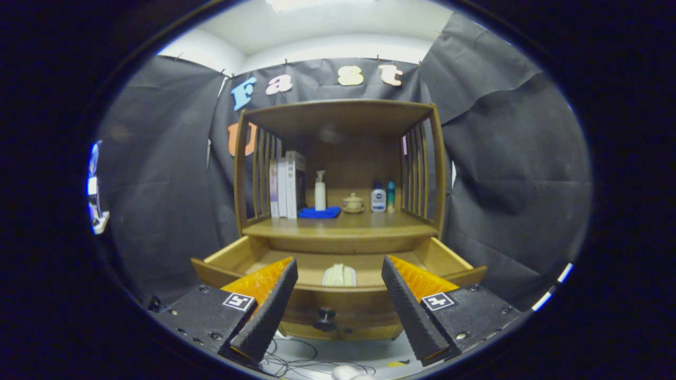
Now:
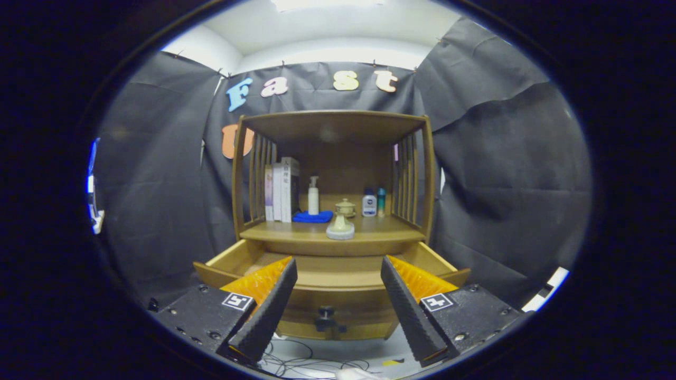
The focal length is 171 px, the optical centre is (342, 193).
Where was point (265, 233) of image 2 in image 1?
[270, 229]
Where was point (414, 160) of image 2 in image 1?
[423, 151]
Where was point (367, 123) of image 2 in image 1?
[373, 113]
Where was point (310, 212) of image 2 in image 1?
[317, 208]
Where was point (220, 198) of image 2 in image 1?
[228, 197]
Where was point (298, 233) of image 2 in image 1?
[304, 229]
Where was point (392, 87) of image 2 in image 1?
[397, 81]
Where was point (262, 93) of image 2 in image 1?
[266, 91]
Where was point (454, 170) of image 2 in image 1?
[465, 162]
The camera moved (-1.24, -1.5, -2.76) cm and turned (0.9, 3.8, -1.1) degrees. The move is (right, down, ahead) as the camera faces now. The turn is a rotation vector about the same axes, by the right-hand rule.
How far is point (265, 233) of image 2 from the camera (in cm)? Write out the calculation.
Same point in image 1: (270, 229)
Lens distortion: too large to triangulate
Depth by eye ≈ 45.2 cm
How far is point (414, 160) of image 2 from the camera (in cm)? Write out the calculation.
Same point in image 1: (423, 151)
Lens distortion: too large to triangulate
Depth by eye ≈ 52.1 cm
